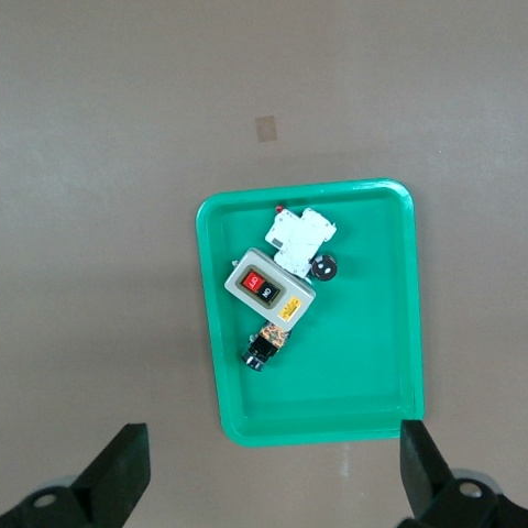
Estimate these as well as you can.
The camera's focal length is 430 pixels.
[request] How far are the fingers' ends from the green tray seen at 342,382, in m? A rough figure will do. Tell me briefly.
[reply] 0.42 meters away.
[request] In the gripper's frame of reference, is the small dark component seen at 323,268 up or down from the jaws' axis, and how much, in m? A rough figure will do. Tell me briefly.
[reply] It's 0.03 meters up.
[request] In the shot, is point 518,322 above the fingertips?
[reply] Yes.
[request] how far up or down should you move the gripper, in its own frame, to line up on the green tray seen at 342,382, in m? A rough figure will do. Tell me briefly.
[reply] Move 0.12 meters down.
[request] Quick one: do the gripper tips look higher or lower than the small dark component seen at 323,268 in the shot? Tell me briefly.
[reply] In the shot, the gripper tips appear lower than the small dark component seen at 323,268.
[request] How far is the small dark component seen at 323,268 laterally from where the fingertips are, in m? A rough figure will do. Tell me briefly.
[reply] 0.03 meters right.
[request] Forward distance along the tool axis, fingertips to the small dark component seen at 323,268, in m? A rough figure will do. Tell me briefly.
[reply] 0.34 meters forward.
